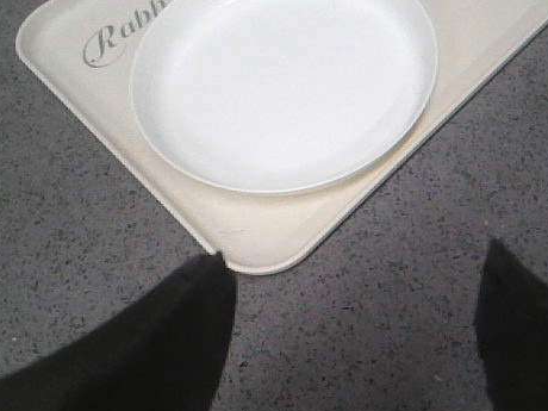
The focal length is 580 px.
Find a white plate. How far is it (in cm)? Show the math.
Location: (281, 75)
Endpoints: (133, 98), (436, 47)
Size in pixels = √((436 − 133)² + (98 − 47)²) = 307 px
True size ≈ 18.2 cm
Depth = focal length × true size / size in pixels = 580 × 18.2 / 307 = 34.4 cm
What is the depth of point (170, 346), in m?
0.090
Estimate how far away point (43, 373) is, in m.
0.073
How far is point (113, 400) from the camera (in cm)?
7.5
